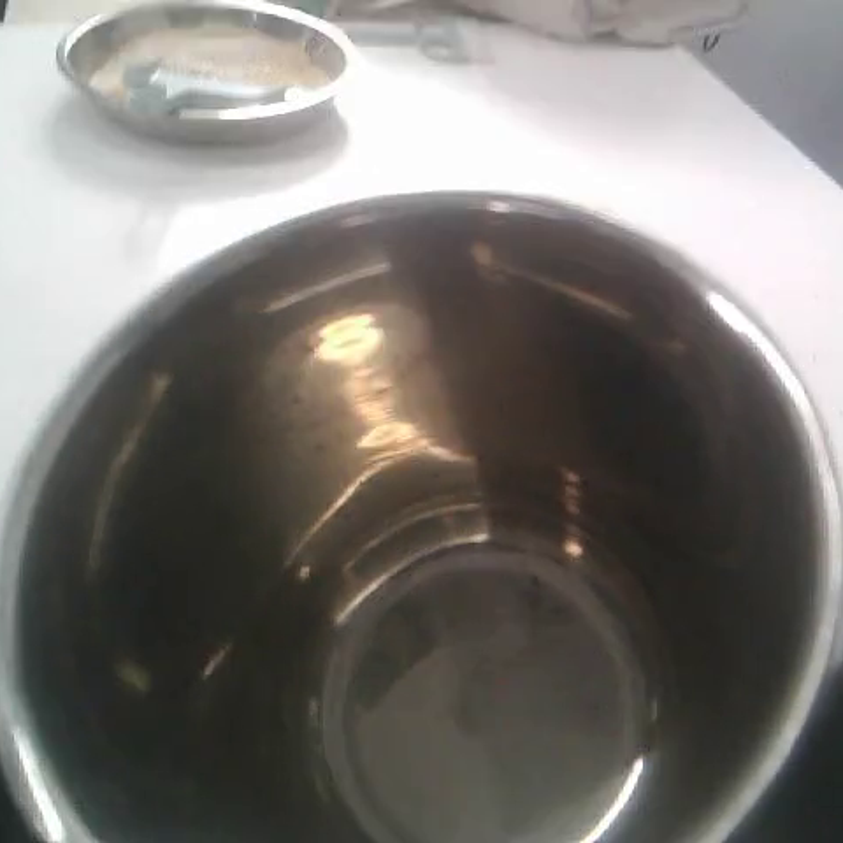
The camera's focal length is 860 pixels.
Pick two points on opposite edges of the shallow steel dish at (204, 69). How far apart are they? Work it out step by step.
Real size: about 21.4 cm
Opposite edges: (60, 72), (346, 72)
Size in the image = 346 - 60 = 286 px
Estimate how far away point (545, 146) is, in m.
0.726
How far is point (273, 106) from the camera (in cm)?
65.9
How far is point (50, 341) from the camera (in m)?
0.495
